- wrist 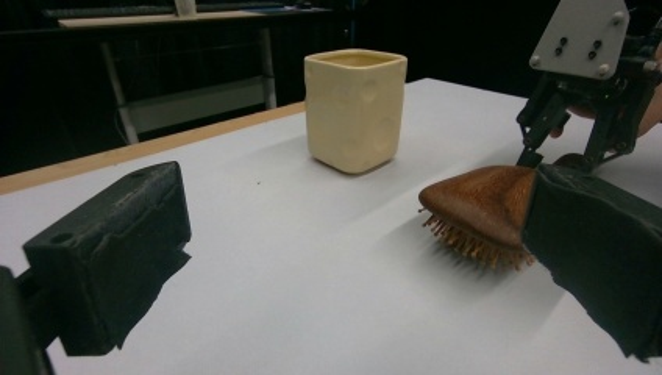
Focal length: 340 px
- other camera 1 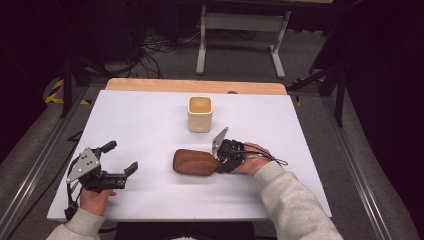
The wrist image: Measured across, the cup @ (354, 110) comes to 3.8 inches.
